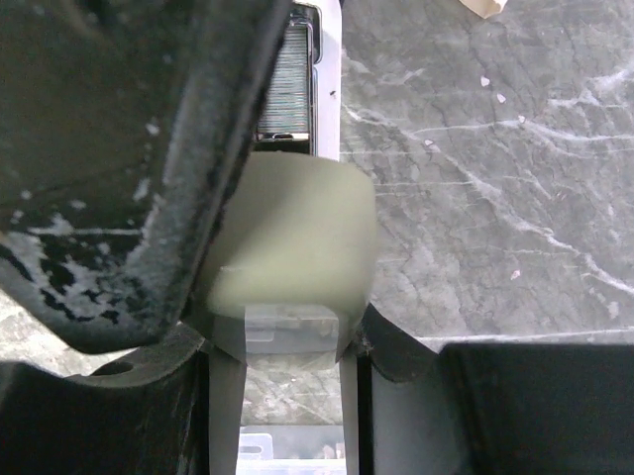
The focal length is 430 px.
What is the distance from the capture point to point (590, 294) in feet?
0.704

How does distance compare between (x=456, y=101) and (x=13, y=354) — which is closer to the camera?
(x=456, y=101)

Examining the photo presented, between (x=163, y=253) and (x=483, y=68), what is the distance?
19.0cm

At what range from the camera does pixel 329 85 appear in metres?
0.107

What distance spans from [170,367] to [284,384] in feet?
0.547

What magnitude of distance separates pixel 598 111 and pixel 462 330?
120 millimetres

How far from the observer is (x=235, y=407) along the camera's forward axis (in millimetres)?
114

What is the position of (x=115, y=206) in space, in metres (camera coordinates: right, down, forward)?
(-0.017, -0.003, 0.035)

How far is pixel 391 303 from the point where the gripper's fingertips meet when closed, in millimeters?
83

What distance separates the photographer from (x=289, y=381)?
0.229 metres

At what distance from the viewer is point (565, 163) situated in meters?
0.199

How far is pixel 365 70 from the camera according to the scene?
0.190m

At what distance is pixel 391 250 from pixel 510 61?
0.326 feet

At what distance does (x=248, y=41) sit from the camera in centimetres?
2.7

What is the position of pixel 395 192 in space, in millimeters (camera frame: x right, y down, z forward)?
(37, -21, 203)

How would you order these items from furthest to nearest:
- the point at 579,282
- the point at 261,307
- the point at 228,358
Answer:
the point at 579,282 > the point at 228,358 > the point at 261,307

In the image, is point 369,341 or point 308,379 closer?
point 369,341

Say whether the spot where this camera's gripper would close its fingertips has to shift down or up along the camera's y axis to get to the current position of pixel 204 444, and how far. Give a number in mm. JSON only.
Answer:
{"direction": "down", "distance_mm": 23}

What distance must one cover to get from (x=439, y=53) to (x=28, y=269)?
0.617 feet

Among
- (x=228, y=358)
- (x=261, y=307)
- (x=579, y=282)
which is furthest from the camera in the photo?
(x=579, y=282)

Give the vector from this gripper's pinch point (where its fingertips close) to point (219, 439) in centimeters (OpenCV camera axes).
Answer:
(-1.5, 2.8, -5.3)

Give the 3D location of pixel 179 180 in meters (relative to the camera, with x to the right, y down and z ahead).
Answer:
(-0.011, -0.004, 0.034)

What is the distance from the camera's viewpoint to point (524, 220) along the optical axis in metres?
0.206

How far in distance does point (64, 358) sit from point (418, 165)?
208mm

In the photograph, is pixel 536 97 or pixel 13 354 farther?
pixel 13 354

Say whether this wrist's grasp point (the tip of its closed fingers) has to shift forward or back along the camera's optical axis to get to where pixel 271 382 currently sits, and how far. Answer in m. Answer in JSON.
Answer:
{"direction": "forward", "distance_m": 0.080}

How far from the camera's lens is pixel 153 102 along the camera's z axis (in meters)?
0.030
